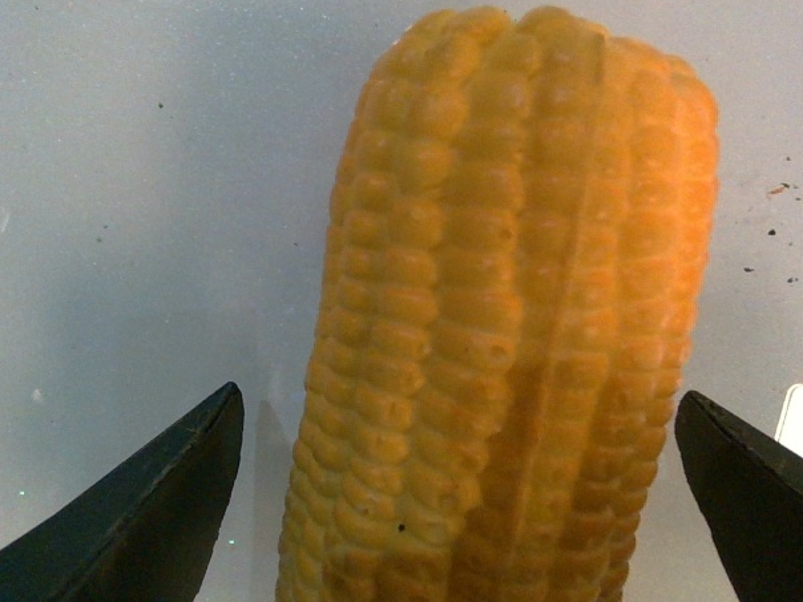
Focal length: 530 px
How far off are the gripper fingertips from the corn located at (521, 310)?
About 4.6 cm.

